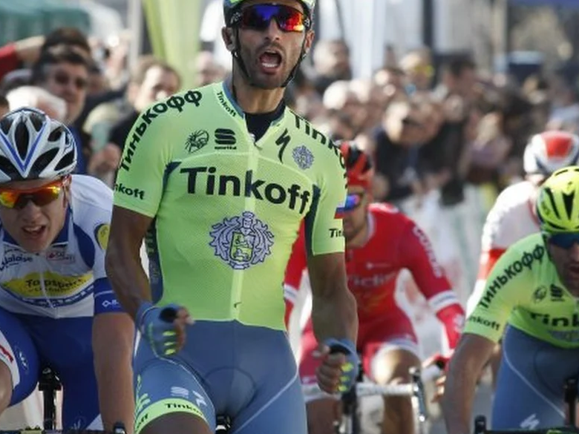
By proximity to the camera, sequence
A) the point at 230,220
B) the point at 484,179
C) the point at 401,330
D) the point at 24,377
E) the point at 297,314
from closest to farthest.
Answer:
the point at 230,220, the point at 24,377, the point at 401,330, the point at 297,314, the point at 484,179

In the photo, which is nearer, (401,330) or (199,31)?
(401,330)

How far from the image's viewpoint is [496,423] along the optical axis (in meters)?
17.7

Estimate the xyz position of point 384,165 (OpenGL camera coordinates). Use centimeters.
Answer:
(75, 41, -3165)

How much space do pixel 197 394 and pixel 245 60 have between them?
3.56 ft

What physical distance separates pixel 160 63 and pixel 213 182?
46.0 feet

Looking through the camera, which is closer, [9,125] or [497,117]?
[9,125]

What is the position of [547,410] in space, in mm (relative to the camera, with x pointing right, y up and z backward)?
(1134, -851, -17756)

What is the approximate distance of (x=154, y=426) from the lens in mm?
11920

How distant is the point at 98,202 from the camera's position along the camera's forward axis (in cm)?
1448

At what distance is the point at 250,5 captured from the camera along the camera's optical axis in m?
12.5

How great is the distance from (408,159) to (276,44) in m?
20.4

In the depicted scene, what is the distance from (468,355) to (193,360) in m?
4.15

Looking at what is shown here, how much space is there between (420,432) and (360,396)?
7958 mm

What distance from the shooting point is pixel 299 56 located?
41.5 ft

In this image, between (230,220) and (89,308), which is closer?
(230,220)

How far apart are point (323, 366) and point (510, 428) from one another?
18.6 feet

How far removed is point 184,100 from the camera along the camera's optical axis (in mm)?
12691

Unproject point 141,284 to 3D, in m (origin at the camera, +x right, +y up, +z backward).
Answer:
(-0.46, -0.21, -12.43)

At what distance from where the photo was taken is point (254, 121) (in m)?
12.7

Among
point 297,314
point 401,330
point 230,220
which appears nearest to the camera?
point 230,220

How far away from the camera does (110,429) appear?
1345 cm

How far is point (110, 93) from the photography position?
2797 cm
